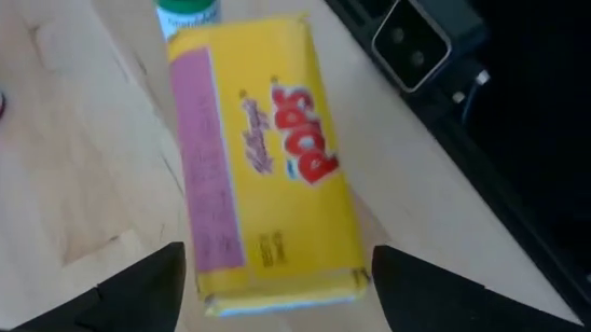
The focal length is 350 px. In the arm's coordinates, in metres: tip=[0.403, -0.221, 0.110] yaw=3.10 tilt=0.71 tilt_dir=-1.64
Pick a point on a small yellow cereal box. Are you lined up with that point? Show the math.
Small yellow cereal box: pixel (278, 249)
Spot straight below the gripper: (281, 259)
Error right in the picture ≈ -0.004 m
Error up in the picture ≈ -0.004 m
Picture right, in the arm's axes = (cos(yaw), sin(yaw)) = (cos(3.10), sin(3.10)) = (-0.999, 0.042)
Picture up, in the arm's axes = (-sin(yaw), cos(yaw)) = (-0.042, -0.999)
Move = error right · picture right + error up · picture up = -0.004 · (-0.999, 0.042) + (-0.004) · (-0.042, -0.999) = (0.004, 0.004) m
Target = tip + move = (0.403, -0.221) + (0.004, 0.004) = (0.407, -0.217) m
Distance to move = √(0.004² + 0.004²) = 0.006 m
Lined up (within 0.02 m)? 0.006 < 0.02, so yes
